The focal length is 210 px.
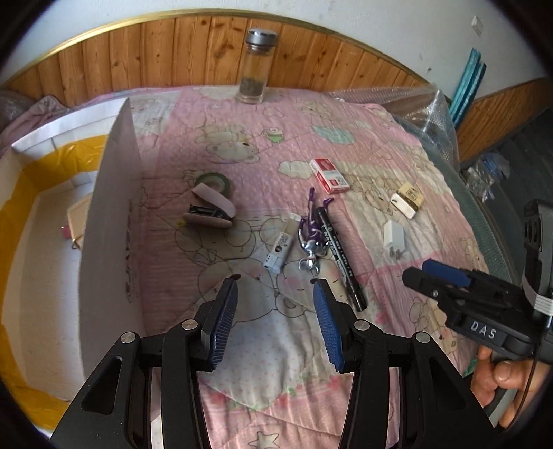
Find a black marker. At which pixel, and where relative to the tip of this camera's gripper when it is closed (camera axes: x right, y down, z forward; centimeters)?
(340,254), offset (7.7, -0.6, 10.4)

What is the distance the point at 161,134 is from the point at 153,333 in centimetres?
32.1

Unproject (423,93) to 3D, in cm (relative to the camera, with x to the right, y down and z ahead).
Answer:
(60.1, -54.2, 56.5)

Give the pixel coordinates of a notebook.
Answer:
[77,221]

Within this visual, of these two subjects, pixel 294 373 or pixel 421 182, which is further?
pixel 421 182

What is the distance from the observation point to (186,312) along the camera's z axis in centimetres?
18.2

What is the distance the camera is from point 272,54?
0.352 m

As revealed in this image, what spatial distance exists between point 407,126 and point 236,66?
0.633m

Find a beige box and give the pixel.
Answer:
[408,200]

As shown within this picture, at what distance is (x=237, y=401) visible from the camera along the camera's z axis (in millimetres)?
144

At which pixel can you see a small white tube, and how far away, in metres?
(280, 250), 0.231 metres

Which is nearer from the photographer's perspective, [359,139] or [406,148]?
[359,139]

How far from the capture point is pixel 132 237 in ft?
0.589

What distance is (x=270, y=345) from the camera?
0.596 feet

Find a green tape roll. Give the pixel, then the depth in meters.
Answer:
(214, 181), 0.272 meters

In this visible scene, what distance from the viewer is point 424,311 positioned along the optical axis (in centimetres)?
23.2

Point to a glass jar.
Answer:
(254, 69)

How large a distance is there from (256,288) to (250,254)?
0.131ft

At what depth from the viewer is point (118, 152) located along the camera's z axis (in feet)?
0.480

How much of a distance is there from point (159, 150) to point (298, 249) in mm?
266

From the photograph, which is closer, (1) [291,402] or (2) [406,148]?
(1) [291,402]

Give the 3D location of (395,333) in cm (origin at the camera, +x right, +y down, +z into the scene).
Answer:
(14.9, 12.9, 20.7)

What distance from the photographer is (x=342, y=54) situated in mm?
457
